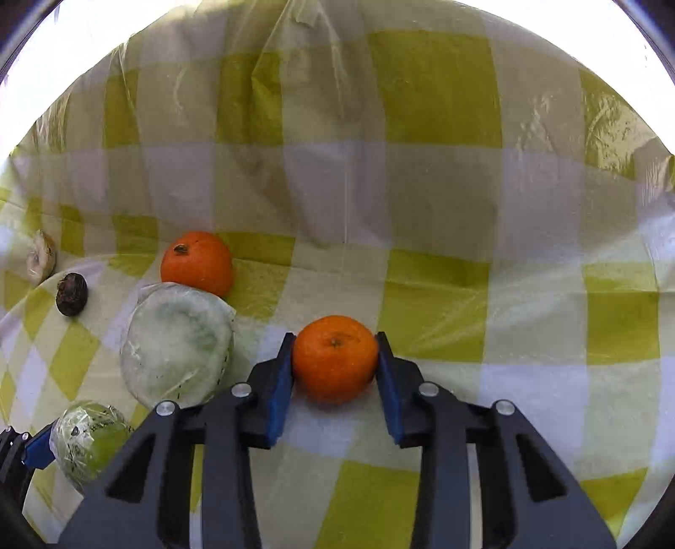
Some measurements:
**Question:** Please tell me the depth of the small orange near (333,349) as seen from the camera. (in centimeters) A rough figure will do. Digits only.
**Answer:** 10

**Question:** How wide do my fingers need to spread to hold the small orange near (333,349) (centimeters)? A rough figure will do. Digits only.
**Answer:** 3

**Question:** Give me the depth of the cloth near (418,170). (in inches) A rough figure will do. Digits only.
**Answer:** 4

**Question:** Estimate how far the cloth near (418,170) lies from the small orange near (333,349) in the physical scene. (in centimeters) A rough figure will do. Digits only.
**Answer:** 9

